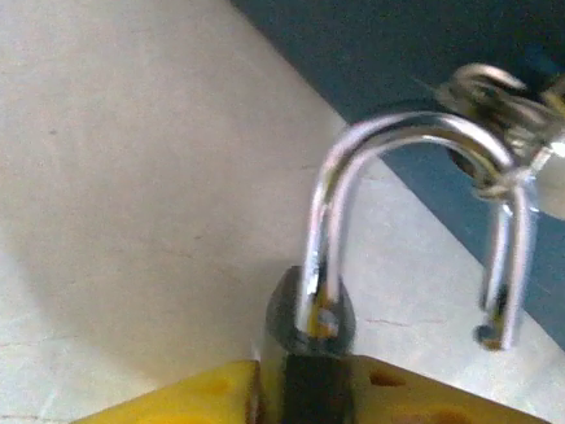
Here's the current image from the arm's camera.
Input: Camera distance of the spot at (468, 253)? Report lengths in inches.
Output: Around 4.2 in.
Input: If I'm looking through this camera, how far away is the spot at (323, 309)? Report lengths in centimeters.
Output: Around 6.6 cm.
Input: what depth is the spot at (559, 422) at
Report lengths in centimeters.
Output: Around 11.1 cm.
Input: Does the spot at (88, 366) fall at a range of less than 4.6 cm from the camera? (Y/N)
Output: N.
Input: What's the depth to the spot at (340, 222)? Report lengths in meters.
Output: Around 0.062 m.
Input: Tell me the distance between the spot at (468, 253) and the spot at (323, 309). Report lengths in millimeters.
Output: Around 52 mm.
